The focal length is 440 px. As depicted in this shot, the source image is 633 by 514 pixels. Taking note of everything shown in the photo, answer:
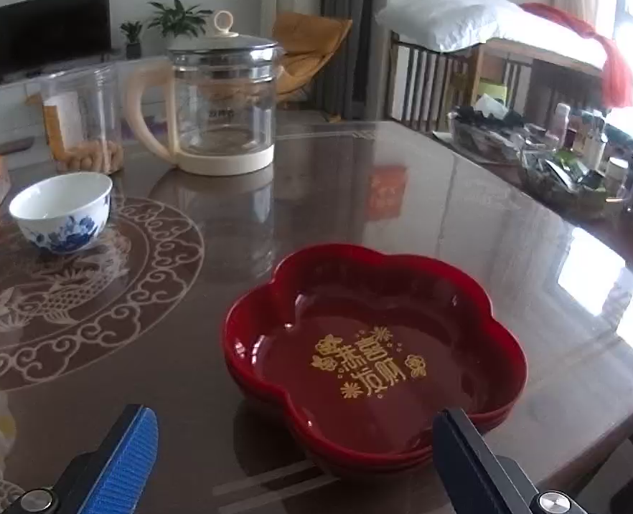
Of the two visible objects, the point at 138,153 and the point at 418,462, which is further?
the point at 138,153

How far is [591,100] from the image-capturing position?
99.55 inches

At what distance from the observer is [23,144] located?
89.70 inches

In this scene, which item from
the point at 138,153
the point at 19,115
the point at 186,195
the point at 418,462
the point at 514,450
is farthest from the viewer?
the point at 19,115

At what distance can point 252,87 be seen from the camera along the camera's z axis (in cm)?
54.7

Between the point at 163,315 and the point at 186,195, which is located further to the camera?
the point at 186,195

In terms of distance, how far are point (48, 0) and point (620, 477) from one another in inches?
136.96

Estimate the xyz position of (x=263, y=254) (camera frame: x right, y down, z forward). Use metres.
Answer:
(-0.050, -0.002, 0.422)

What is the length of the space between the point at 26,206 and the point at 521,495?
485mm

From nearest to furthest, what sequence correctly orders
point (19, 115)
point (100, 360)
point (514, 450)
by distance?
point (514, 450), point (100, 360), point (19, 115)

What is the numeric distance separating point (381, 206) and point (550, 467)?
0.365 metres

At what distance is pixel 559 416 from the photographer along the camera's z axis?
271 millimetres

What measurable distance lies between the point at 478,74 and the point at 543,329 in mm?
1880

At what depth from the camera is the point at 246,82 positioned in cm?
53.8

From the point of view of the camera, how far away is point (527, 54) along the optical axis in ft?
6.407

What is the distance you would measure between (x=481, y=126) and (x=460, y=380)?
837mm

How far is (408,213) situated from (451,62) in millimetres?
2015

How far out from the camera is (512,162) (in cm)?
93.3

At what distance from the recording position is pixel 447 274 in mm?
316

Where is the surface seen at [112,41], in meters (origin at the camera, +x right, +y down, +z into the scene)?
(-1.314, -1.462, 2.463)

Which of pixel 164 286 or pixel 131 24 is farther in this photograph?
pixel 131 24

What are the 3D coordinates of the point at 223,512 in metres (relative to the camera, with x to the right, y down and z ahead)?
(-0.048, 0.136, 0.204)

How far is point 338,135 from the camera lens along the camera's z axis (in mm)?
782
